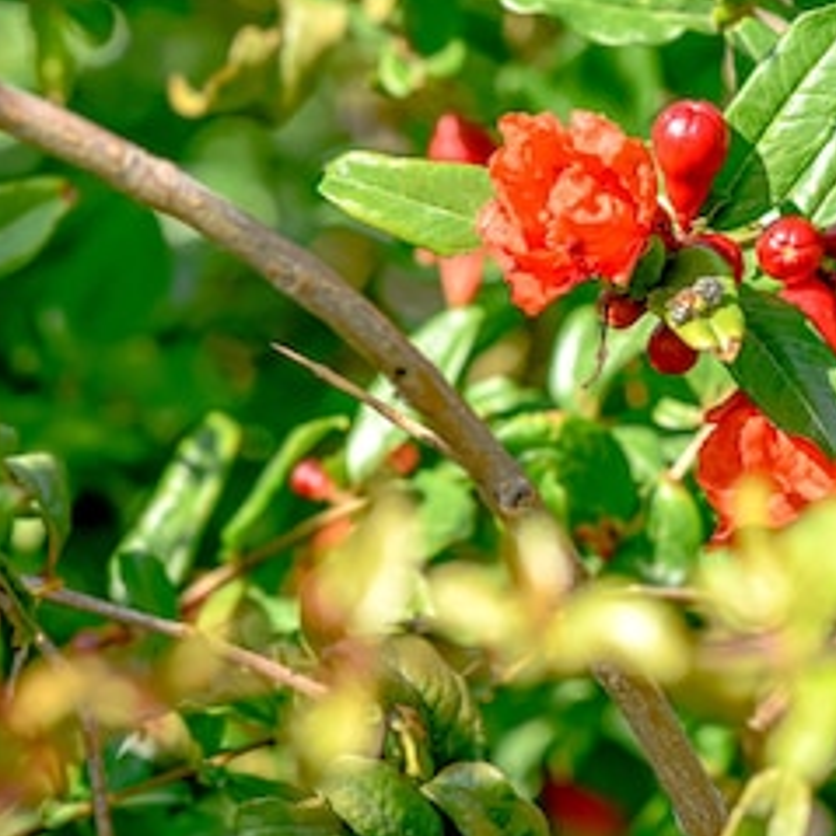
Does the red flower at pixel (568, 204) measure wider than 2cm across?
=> Yes
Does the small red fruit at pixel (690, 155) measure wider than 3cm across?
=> No
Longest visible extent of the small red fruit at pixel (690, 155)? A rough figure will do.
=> It's 2cm long.
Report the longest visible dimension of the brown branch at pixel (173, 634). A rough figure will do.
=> 7cm.
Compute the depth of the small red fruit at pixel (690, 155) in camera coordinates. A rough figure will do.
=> It's about 70cm away.
